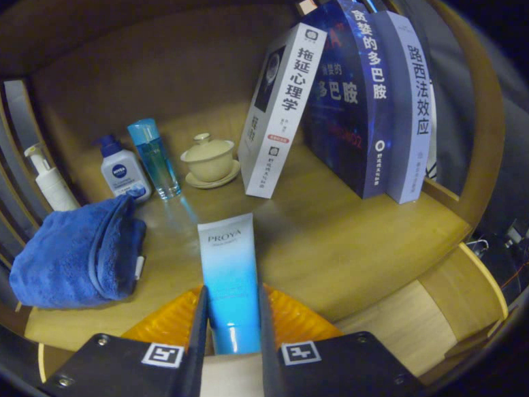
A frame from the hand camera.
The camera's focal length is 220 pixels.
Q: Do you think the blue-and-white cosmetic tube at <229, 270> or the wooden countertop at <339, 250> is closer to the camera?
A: blue-and-white cosmetic tube
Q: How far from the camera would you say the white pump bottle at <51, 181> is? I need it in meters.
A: 0.221
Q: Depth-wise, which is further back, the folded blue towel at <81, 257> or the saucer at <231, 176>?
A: saucer
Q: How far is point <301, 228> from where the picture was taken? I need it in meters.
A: 0.225
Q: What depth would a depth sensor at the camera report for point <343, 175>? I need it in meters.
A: 0.288
